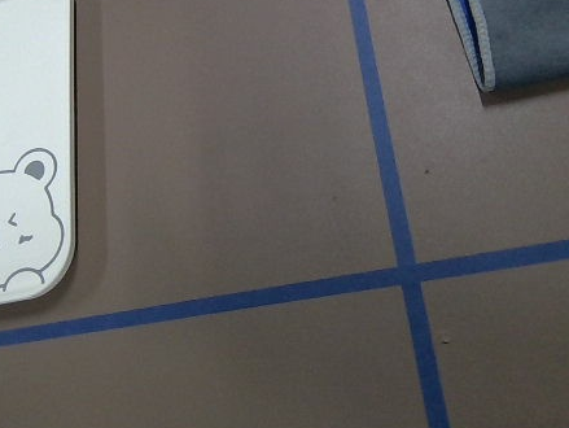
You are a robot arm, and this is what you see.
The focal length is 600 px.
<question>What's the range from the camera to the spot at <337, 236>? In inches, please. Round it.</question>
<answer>14 in</answer>
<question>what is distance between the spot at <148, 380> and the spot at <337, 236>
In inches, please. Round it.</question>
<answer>5 in</answer>
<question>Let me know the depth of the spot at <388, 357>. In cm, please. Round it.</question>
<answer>32 cm</answer>
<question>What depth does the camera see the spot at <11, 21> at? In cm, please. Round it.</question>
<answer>46 cm</answer>
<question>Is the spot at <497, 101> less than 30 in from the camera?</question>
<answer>Yes</answer>
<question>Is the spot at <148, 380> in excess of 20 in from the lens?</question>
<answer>No</answer>
